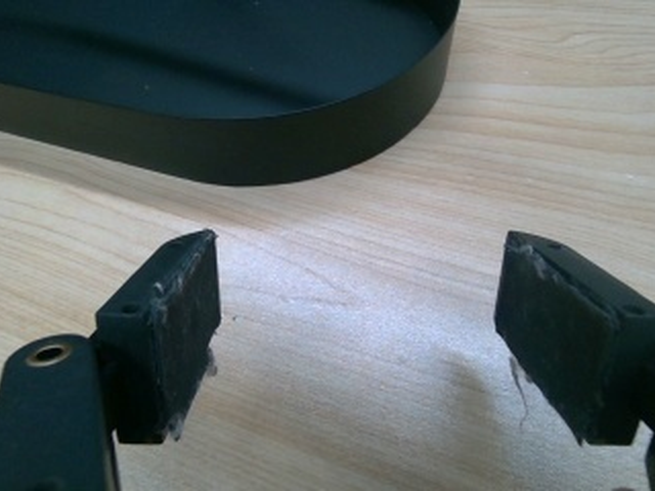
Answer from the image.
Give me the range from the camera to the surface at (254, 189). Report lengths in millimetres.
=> 156 millimetres
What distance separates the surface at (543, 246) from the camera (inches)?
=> 3.4 inches
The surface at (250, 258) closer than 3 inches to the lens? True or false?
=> false
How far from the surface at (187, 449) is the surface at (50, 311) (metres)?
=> 0.063 metres
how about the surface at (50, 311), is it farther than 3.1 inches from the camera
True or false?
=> true
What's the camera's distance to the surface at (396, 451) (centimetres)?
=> 10.5 centimetres
